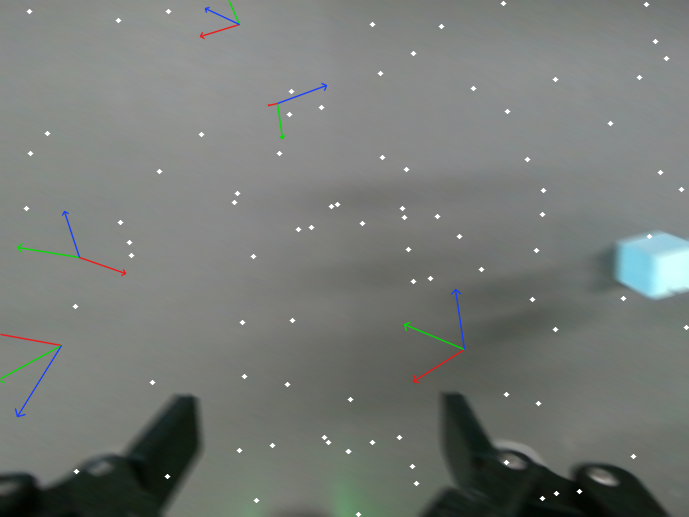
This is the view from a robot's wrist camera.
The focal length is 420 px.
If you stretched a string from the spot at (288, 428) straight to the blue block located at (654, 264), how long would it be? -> 52.0 cm.
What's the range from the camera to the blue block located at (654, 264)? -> 50.9 cm.
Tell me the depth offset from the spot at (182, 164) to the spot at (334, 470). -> 17.6 cm.
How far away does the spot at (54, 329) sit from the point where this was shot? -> 49.0 cm.
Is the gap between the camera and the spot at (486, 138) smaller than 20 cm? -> No.
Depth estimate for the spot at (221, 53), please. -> 41.6 cm.
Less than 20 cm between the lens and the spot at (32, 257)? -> No.
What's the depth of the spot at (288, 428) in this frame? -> 58.5 cm.
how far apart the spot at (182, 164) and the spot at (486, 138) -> 34.1 cm.
